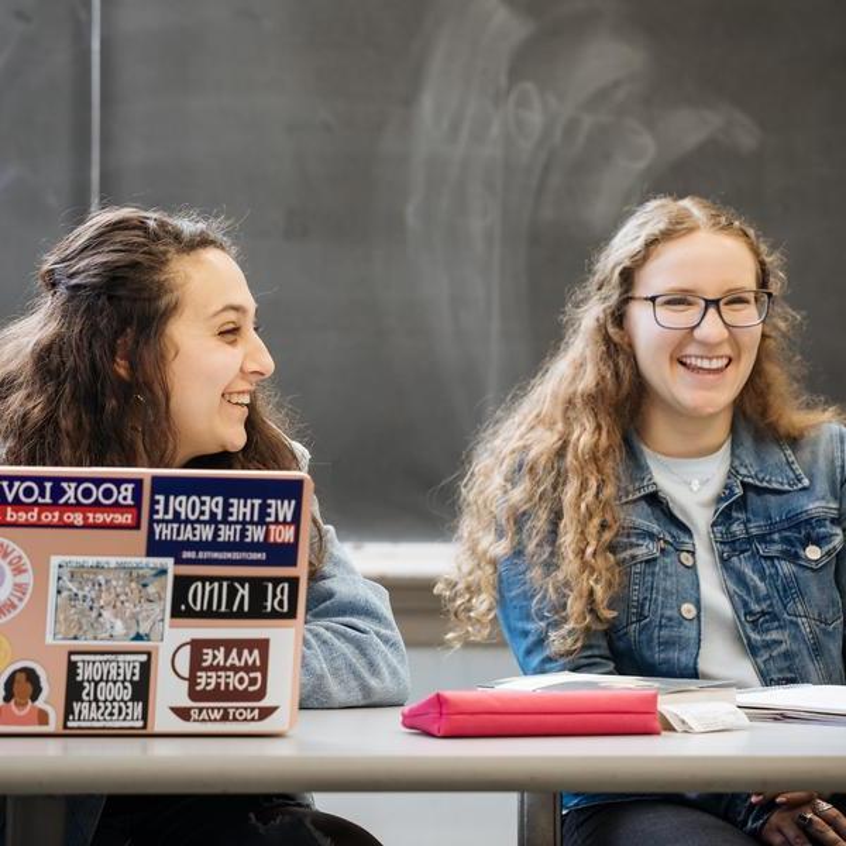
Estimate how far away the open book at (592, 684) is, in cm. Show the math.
Opposite edges: (493, 681), (735, 692)
True size ≈ 21.0 cm
Size in the image = √((735 − 493)² + (692 − 681)²) = 242 px
Focal length ≈ 2330 px
Distance = focal length × true size ÷ size in the image = 2330 × 21.0 ÷ 242 = 202.2 cm
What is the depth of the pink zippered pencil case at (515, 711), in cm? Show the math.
Opposite edges: (401, 712), (659, 712)
True size ≈ 20.6 cm
Size in the image = 659 − 401 = 258 px
Distance = focal length × true size ÷ size in the image = 2330 × 20.6 ÷ 258 = 186.0 cm
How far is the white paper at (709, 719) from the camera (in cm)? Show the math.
Opposite edges: (661, 718), (746, 715)
True size ≈ 6.9 cm
Size in the image = √((746 − 661)² + (718 − 715)²) = 85 px
Distance = focal length × true size ÷ size in the image = 2330 × 6.9 ÷ 85 = 189.1 cm
